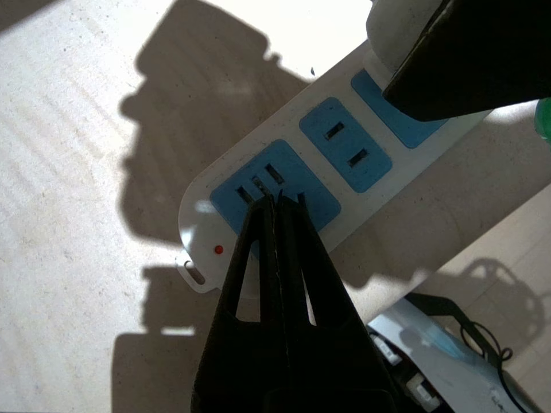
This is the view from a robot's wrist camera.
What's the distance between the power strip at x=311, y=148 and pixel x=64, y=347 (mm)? 134
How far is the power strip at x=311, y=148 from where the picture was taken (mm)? 143
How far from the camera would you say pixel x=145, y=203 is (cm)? 16.3
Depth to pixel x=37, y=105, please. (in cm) 16.2
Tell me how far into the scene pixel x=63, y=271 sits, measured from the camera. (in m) 0.157
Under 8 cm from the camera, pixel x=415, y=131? No
